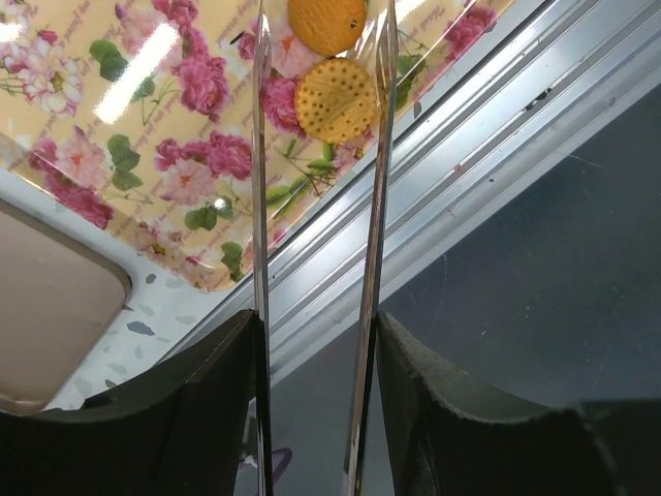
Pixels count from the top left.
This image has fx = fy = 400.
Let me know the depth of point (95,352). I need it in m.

0.333

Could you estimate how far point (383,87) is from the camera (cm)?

23.7

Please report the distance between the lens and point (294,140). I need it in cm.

25.4

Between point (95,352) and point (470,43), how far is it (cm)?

35.8

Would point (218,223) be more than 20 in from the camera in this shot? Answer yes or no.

no

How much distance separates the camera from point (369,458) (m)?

0.426

